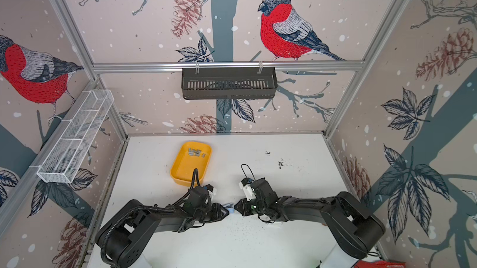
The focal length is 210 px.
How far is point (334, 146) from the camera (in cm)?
122.4
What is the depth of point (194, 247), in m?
0.846
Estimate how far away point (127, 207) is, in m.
0.510
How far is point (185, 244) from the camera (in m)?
0.852
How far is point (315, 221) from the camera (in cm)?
57.0
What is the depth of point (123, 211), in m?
0.503
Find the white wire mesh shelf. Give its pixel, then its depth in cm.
(75, 134), 80.1 cm
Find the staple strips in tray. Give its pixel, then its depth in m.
(191, 152), 1.147 m
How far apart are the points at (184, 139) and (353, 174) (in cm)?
89.7
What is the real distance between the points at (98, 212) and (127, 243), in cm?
64.8
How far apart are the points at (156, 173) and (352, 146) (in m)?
1.017
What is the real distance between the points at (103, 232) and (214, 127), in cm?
88.1
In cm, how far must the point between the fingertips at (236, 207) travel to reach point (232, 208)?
1.8
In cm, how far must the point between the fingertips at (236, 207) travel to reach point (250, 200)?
10.6
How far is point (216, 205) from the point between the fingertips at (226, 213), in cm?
11.0
